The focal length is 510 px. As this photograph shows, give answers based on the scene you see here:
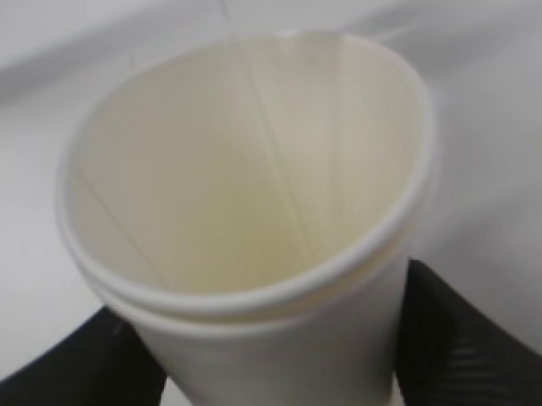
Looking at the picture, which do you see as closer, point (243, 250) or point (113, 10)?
point (243, 250)

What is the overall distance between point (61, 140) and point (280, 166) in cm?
23.6

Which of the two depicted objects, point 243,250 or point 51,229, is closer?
point 243,250

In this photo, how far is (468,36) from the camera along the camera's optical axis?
0.913 feet

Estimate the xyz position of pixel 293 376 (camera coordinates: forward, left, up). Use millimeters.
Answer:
(88, -4, -29)

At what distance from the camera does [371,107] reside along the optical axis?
10.8 cm

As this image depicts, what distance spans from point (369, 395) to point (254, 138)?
0.220 feet

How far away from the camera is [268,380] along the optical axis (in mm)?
88

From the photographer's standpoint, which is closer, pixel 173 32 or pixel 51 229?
pixel 51 229

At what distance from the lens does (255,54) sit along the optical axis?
11.7cm

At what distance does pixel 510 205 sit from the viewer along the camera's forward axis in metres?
0.194

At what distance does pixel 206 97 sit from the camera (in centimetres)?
12.2

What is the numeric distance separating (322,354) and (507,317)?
105 mm

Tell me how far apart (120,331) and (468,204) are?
153 millimetres

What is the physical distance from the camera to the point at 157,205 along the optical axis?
12.2 centimetres

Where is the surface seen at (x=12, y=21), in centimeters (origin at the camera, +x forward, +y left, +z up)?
(53.8, 26.9, 19.0)

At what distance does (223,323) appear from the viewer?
75mm

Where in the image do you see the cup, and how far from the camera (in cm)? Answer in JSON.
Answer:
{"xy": [254, 213], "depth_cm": 14.8}
